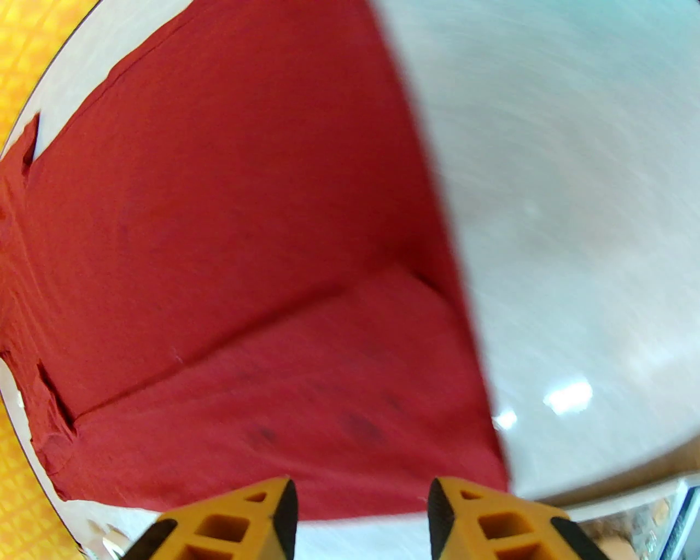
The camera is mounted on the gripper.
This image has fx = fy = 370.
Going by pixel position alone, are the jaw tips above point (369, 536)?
yes
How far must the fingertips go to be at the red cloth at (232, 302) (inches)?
about 5.3in
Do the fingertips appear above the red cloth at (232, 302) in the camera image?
no
